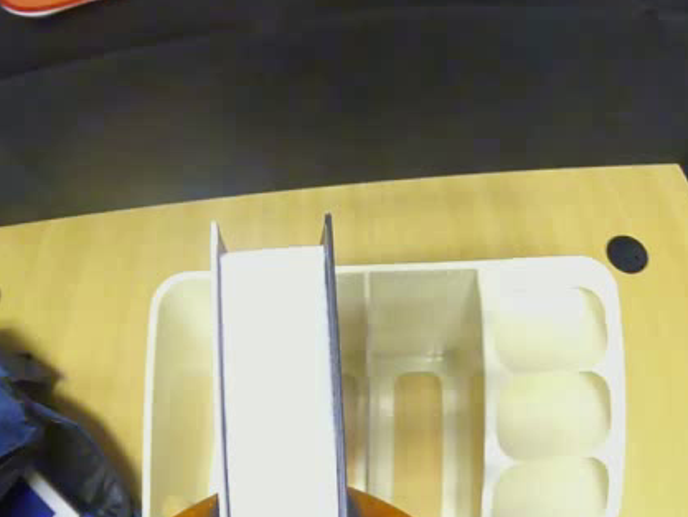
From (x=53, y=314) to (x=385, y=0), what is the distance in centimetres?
57.1

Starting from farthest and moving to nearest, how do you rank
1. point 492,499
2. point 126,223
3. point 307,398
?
point 126,223 → point 492,499 → point 307,398

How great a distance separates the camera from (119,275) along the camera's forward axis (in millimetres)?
633

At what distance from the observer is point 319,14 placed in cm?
36.8

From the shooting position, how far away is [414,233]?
0.623 metres

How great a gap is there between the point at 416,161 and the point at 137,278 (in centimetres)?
37.8

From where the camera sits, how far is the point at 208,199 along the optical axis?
0.670 m

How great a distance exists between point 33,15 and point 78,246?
1.378 feet

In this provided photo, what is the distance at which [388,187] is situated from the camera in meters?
0.665

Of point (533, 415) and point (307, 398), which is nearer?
point (307, 398)

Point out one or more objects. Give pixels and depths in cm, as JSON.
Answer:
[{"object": "shelf", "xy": [550, 388], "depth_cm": 35.0}, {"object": "book", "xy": [279, 456], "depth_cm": 12.3}]

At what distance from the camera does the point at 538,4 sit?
35.1cm

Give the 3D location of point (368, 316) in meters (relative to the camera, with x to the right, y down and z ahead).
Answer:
(0.022, 0.055, 0.443)

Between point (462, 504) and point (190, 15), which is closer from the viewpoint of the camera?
point (190, 15)

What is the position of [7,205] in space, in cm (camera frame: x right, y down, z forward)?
(-46.8, -8.8, 63.1)

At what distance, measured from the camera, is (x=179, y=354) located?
1.419 feet

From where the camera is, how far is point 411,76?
44.7 cm

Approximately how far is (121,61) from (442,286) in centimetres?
34.1
